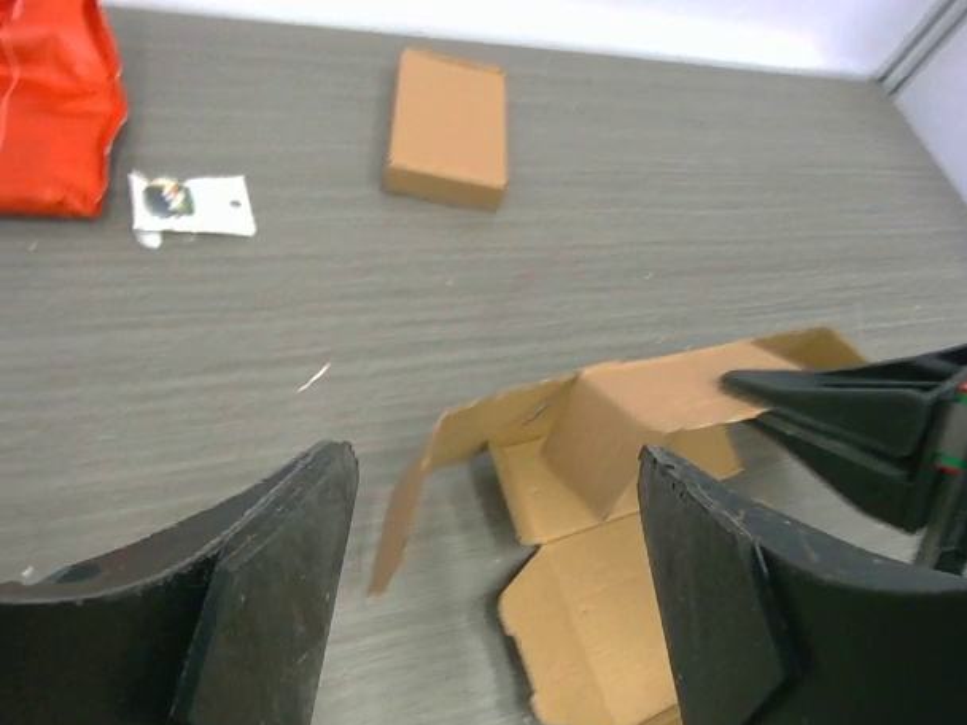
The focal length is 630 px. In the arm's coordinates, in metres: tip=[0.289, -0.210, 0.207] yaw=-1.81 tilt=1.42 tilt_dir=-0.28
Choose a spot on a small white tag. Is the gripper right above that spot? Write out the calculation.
Small white tag: pixel (199, 205)
Spot straight below the gripper: (396, 616)
Offset right in the picture ~ -0.145 m
Offset up in the picture ~ 0.235 m
Picture right, in the arm's axes = (cos(yaw), sin(yaw)) = (cos(-1.81), sin(-1.81)) = (-0.237, -0.972)
Picture up, in the arm's axes = (-sin(yaw), cos(yaw)) = (0.972, -0.237)
Move = offset right * picture right + offset up * picture up = -0.145 * (-0.237, -0.972) + 0.235 * (0.972, -0.237) = (0.263, 0.085) m
Target = tip + move = (0.289, -0.210) + (0.263, 0.085) = (0.552, -0.125) m
Distance to move = sqrt(0.263**2 + 0.085**2) = 0.276 m
Lined up (within 0.02 m)? 0.276 >= 0.02, so no
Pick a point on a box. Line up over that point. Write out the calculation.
Box: pixel (447, 147)
Spot straight below the gripper: (396, 616)
Offset right in the picture ~ 0.003 m
Offset up in the picture ~ 0.308 m
Picture right, in the arm's axes = (cos(yaw), sin(yaw)) = (cos(-1.81), sin(-1.81)) = (-0.237, -0.972)
Picture up, in the arm's axes = (-sin(yaw), cos(yaw)) = (0.972, -0.237)
Move = offset right * picture right + offset up * picture up = 0.003 * (-0.237, -0.972) + 0.308 * (0.972, -0.237) = (0.299, -0.076) m
Target = tip + move = (0.289, -0.210) + (0.299, -0.076) = (0.588, -0.286) m
Distance to move = sqrt(0.299**2 + (-0.076)**2) = 0.309 m
Lined up before the move (within 0.02 m)? 0.309 >= 0.02, so no
